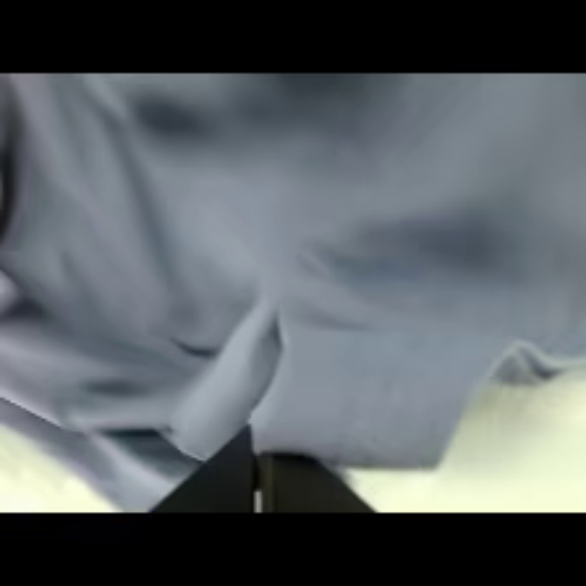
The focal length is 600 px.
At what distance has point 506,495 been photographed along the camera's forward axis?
26.6cm

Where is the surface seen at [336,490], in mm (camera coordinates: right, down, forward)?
(19, 39, 143)

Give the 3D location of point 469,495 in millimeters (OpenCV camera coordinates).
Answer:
(99, 79, 278)

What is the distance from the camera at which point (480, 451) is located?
0.268 meters

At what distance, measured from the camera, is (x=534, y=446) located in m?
0.252

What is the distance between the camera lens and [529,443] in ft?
0.830

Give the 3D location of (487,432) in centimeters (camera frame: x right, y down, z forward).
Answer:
(10.2, 4.7, 26.3)

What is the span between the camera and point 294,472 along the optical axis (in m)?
0.154

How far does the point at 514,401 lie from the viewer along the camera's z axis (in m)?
0.252

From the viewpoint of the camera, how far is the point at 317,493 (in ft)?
0.462

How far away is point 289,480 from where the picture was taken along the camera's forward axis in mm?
150

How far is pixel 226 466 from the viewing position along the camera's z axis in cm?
15.7
